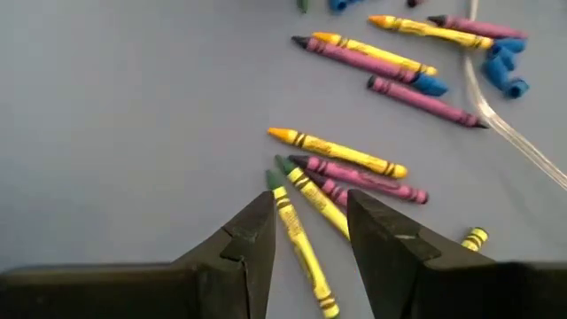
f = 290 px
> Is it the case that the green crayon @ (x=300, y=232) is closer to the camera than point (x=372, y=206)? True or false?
false
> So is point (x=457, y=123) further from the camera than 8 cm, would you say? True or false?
true
